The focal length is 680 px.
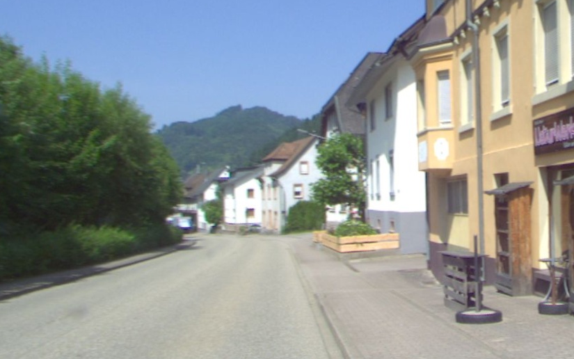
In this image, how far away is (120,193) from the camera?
45.1 m

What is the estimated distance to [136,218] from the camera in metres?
58.0

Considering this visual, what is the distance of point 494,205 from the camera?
44.9 ft

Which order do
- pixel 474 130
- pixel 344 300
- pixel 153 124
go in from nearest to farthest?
pixel 344 300
pixel 474 130
pixel 153 124

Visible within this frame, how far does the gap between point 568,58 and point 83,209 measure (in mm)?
30249

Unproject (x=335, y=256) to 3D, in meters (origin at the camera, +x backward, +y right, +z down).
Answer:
(-28.04, 2.05, 3.02)

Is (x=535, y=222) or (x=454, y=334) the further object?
(x=535, y=222)

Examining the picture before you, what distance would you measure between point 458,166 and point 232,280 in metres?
7.74

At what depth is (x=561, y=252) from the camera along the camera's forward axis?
11.1m

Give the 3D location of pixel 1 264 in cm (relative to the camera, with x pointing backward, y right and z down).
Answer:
(-2106, -784, 234)

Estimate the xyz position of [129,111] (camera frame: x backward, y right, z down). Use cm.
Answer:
(-4202, -877, -370)

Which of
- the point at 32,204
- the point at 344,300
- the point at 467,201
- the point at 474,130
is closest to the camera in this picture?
the point at 344,300

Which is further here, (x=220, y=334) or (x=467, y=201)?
(x=467, y=201)

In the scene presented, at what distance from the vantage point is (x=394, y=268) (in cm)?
2195

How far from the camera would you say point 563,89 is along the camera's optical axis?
9.97m

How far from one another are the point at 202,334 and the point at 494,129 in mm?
7342

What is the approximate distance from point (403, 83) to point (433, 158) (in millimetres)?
9277

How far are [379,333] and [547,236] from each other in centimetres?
414

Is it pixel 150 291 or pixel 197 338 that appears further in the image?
pixel 150 291

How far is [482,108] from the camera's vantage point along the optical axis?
47.7 feet

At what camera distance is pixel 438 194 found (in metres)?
18.8

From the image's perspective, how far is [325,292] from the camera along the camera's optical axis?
15520 mm

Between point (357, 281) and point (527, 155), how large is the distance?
8028 mm
